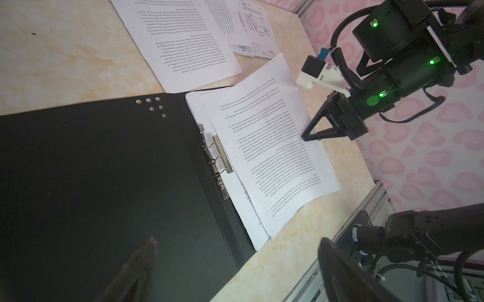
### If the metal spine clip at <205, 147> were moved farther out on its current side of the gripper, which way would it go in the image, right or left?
Left

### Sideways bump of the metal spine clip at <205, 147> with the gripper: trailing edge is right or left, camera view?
Right

